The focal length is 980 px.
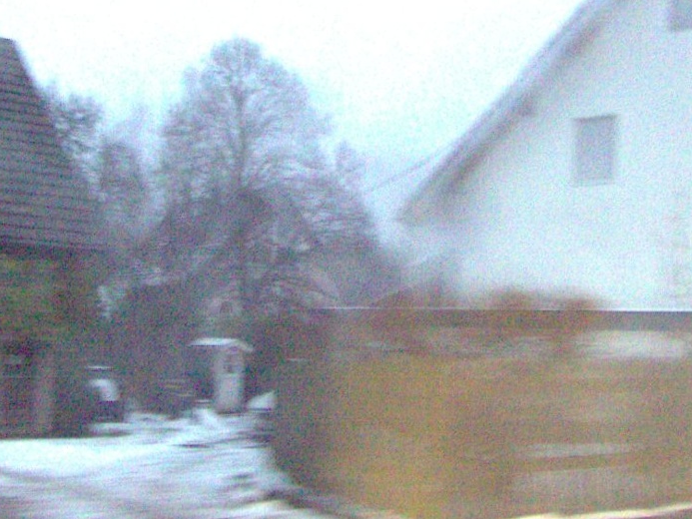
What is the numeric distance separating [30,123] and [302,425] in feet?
49.0

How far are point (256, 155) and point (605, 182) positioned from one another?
36.4 feet

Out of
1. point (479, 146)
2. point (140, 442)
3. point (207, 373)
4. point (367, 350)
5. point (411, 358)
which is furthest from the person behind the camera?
point (207, 373)

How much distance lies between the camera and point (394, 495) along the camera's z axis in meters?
7.31

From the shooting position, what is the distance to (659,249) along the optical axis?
19521 millimetres

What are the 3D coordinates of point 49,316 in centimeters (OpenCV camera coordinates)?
(-605, 110, 1950)

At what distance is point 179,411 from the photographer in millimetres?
23291

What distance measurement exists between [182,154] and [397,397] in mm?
20844

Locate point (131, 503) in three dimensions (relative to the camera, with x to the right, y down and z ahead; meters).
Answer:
(-2.21, 2.40, 9.79)

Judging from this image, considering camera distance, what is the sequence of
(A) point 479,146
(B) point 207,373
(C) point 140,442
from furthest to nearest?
(B) point 207,373 → (A) point 479,146 → (C) point 140,442

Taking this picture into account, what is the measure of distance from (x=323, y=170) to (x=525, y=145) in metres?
21.7

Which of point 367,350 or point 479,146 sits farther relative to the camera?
point 479,146

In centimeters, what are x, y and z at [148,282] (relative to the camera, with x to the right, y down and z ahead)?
(-551, 61, 2685)

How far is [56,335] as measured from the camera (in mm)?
19345

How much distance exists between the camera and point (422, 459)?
23.1ft

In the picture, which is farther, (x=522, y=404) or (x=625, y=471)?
(x=625, y=471)

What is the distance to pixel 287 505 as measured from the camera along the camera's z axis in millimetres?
8866

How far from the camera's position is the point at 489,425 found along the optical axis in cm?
744

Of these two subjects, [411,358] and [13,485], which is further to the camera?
[13,485]

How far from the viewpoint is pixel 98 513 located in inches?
359

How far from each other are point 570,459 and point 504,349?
3.64 ft

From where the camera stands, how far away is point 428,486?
7012mm

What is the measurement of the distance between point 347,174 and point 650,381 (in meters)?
37.4
